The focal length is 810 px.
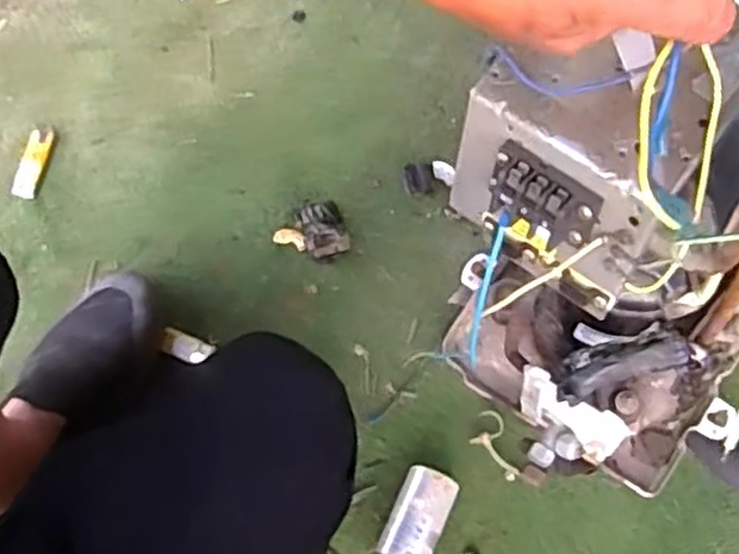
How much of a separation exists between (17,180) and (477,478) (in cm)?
59.6

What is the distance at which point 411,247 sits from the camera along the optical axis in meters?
0.883

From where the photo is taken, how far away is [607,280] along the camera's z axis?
0.441 meters

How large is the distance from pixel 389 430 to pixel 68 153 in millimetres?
480

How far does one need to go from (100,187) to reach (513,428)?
52.0 cm

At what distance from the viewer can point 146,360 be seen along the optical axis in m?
0.799

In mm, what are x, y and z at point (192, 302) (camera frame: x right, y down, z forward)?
(-177, 26, 857)

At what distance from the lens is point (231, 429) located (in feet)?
1.857

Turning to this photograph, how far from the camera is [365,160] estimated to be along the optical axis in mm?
913

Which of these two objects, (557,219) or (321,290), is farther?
(321,290)

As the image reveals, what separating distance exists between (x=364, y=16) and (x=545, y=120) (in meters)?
0.637

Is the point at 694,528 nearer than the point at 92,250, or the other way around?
the point at 694,528

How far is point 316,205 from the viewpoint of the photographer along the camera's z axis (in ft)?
2.835

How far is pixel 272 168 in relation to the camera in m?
0.924

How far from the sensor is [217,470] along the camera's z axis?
0.549m

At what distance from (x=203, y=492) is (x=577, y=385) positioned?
0.266 meters

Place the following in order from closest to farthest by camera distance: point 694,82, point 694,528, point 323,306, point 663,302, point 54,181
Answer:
point 694,82 < point 663,302 < point 694,528 < point 323,306 < point 54,181

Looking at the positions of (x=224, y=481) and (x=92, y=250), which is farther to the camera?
(x=92, y=250)

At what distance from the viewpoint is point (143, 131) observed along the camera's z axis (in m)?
0.966

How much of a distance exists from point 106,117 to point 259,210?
8.88 inches

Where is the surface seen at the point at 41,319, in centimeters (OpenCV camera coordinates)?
(-33.2, 4.5, 88.2)

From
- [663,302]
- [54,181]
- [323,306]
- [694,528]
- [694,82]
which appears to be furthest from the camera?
[54,181]

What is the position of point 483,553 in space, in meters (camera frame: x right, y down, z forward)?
(0.109, 0.265, 0.759)
